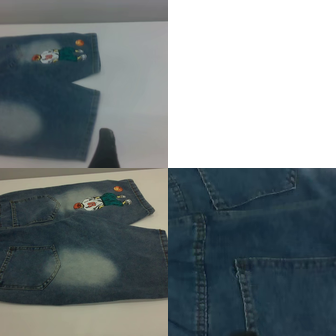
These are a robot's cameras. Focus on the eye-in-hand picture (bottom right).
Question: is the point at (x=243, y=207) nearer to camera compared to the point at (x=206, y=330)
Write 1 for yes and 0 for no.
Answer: 0

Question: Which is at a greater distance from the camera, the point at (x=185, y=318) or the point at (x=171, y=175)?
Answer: the point at (x=171, y=175)

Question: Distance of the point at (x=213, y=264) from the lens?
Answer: 49.5 cm

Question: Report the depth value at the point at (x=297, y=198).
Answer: 55.7 cm

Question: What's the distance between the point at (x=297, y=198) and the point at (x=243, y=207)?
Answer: 5.9 cm

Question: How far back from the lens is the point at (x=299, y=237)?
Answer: 52.5 cm

